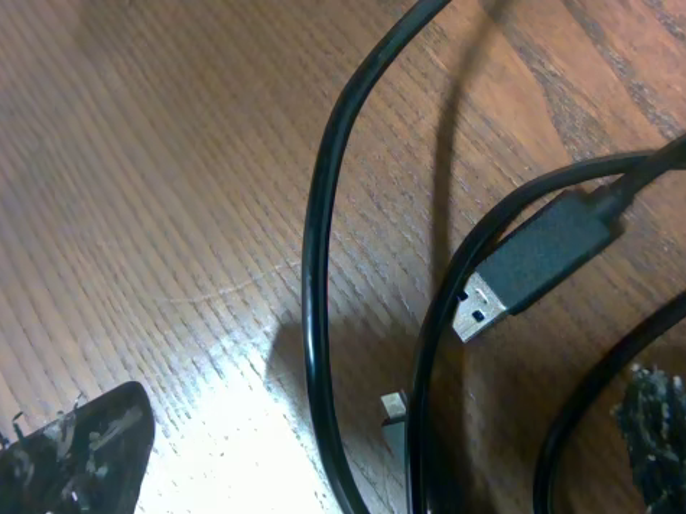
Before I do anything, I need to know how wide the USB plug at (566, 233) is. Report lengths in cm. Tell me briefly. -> Maybe 1.5 cm.
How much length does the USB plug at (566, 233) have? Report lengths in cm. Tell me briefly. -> I make the USB plug at (566, 233) about 4.2 cm.
